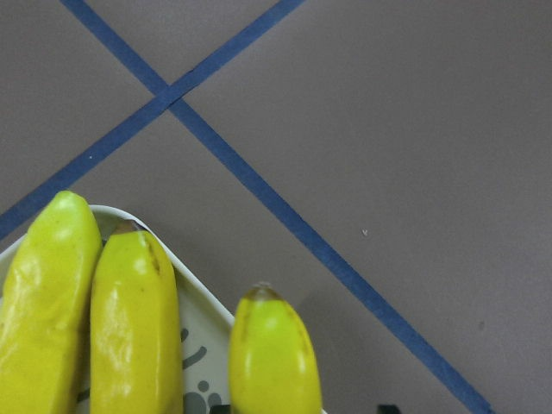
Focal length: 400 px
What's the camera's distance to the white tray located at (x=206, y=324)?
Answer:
About 193 mm from the camera.
